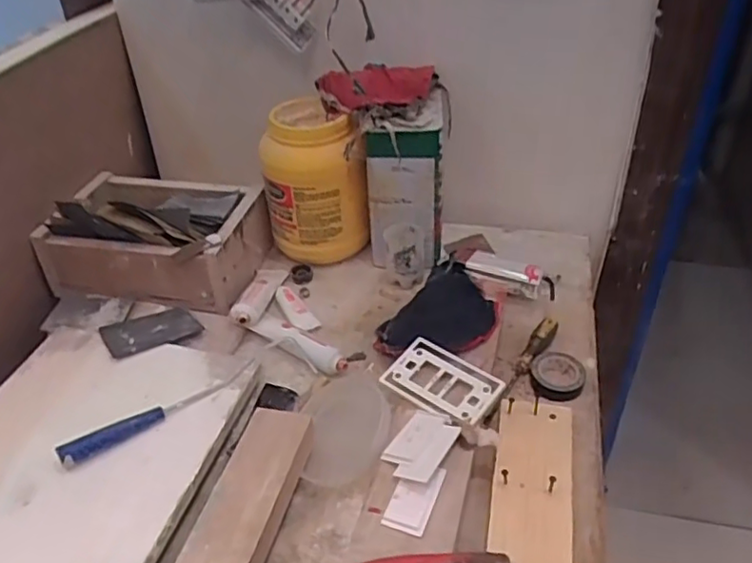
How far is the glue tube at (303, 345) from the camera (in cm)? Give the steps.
Edge pixels: (256, 324), (344, 369)
Actual span across the line of sight ≈ 12.8 cm
Span in pixels = √((344 - 256)² + (369 - 324)²) = 99 px
Focal length ≈ 630 px
Distance from the camera = focal length × actual span / span in pixels = 630 × 12.8 / 99 = 81.5 cm
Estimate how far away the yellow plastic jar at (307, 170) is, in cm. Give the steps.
Edge pixels: (302, 97), (329, 264)
Actual span across the line of sight ≈ 25.9 cm
Span in pixels = √((329 - 302)² + (264 - 97)²) = 169 px
Distance from the camera = focal length × actual span / span in pixels = 630 × 25.9 / 169 = 96.6 cm
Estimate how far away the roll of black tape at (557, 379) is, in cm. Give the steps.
Edge pixels: (529, 376), (586, 376)
Actual span across the line of sight ≈ 6.8 cm
Span in pixels = 586 - 529 = 57 px
Distance from the camera = focal length × actual span / span in pixels = 630 × 6.8 / 57 = 75.2 cm
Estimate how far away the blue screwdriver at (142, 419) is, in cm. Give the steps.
Edge pixels: (57, 459), (254, 361)
Actual span across the line of sight ≈ 24.6 cm
Span in pixels = √((254 - 57)² + (459 - 361)²) = 220 px
Distance from the camera = focal length × actual span / span in pixels = 630 × 24.6 / 220 = 70.4 cm
